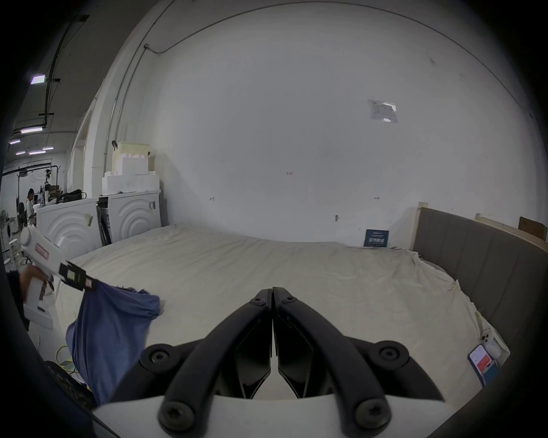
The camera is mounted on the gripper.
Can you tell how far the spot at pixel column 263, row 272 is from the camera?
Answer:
66.2 cm
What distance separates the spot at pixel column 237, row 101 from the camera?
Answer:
107.4 cm
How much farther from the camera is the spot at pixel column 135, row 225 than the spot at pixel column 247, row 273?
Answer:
41.2 cm
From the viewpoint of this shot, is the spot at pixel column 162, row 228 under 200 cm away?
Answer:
yes
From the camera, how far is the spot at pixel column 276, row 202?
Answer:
114.1 cm
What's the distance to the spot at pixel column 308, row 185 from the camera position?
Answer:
105.9 cm
